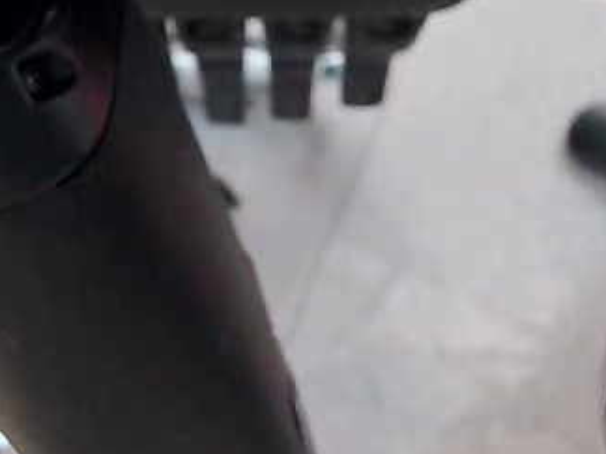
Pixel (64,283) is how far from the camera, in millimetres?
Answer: 60
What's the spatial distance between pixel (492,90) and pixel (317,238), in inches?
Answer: 10.1
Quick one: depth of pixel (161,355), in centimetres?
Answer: 6.9
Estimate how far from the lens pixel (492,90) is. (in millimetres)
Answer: 622
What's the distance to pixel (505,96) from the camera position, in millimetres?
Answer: 617
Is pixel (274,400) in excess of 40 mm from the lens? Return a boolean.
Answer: true
